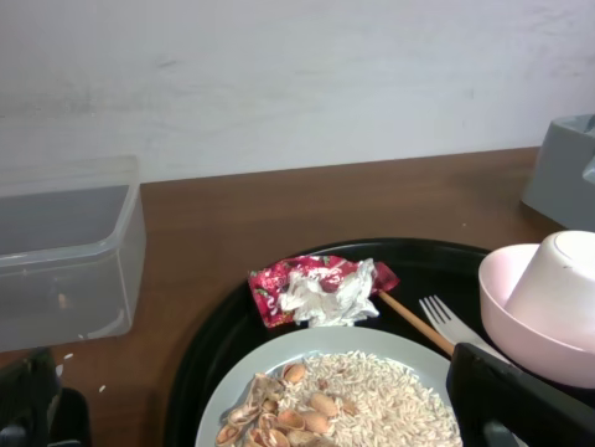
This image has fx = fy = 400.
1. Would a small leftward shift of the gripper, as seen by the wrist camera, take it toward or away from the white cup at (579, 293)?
Away from.
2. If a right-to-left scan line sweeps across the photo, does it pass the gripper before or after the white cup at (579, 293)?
After.
